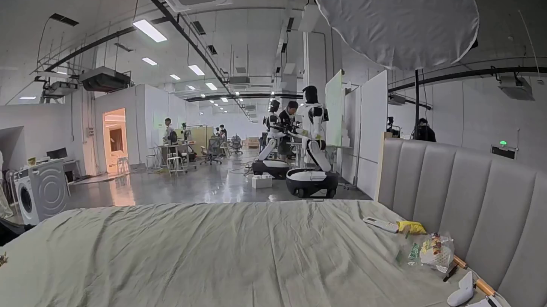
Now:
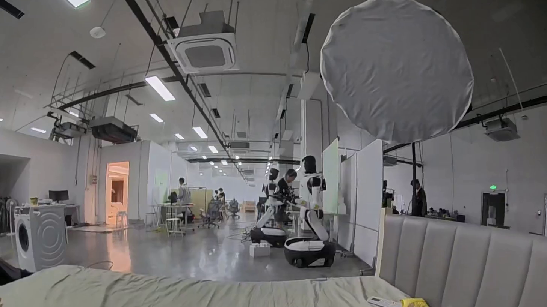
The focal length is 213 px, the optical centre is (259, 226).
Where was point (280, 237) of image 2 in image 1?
[282, 168]
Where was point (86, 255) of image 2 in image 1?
[89, 203]
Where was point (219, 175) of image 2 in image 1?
[219, 113]
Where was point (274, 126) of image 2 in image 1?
[275, 60]
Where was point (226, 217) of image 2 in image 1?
[228, 153]
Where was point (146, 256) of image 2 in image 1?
[150, 196]
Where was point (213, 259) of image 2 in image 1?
[218, 195]
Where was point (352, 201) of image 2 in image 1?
[356, 135]
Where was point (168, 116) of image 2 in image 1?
[161, 58]
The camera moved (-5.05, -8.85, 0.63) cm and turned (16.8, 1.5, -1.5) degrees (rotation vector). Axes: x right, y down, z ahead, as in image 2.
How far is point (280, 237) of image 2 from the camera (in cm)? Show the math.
In image 1: (282, 168)
Lens distortion: small
With the camera's turn undone = (282, 168) rotated by (-16.8, -1.5, 1.5) degrees = (276, 232)
Disparity in y = 232 - 237 = -5 px, too small to triangulate
Estimated depth ≈ 409.1 cm
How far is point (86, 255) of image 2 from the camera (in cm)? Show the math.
In image 1: (89, 203)
Lens distortion: too large to triangulate
Estimated depth ≈ 302.7 cm
